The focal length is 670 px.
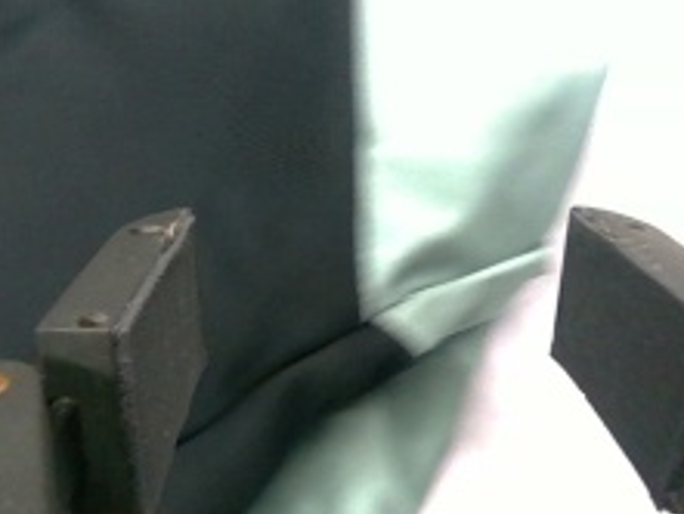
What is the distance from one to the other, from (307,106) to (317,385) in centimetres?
7.6

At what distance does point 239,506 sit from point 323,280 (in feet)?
0.170

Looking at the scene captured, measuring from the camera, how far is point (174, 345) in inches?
3.58

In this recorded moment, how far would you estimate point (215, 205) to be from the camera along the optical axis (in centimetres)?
17.0

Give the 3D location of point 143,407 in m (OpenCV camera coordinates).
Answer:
(-0.023, 0.018, 0.078)

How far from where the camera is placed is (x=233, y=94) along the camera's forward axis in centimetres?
18.5

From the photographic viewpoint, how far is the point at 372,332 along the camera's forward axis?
144mm

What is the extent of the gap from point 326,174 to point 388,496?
77mm

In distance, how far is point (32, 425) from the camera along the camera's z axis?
6.4 cm

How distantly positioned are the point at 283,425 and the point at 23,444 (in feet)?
0.269

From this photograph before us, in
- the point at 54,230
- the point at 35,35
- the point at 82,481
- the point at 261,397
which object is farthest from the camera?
the point at 35,35

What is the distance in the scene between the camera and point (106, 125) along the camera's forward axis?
18.8cm

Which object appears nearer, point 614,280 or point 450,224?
point 614,280

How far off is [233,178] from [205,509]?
0.081 m

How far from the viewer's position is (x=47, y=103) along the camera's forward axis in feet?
0.638

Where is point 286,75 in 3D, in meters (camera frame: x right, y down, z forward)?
(-0.015, -0.050, 0.185)

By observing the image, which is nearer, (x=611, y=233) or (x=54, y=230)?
(x=611, y=233)

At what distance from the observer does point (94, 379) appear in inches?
2.85

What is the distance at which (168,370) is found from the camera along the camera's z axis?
8.8 cm

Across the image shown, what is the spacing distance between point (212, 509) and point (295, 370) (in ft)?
0.110

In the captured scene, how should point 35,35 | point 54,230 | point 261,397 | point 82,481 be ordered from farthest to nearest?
point 35,35 > point 54,230 > point 261,397 > point 82,481

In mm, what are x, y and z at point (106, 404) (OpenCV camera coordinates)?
(-26, 16, 73)

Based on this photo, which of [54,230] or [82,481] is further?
[54,230]
